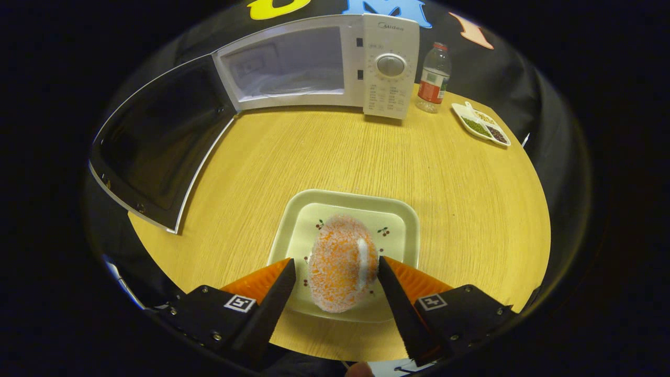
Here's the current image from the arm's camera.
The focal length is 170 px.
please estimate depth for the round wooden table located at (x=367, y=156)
0.237m or so.

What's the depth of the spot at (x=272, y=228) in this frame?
Looks like 0.189m.

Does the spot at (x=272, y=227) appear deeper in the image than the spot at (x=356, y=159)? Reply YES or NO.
NO

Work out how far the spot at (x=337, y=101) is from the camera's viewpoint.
Somewhere near 0.281m.

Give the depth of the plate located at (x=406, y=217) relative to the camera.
Somewhere near 0.178m.

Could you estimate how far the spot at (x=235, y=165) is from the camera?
Around 0.251m.

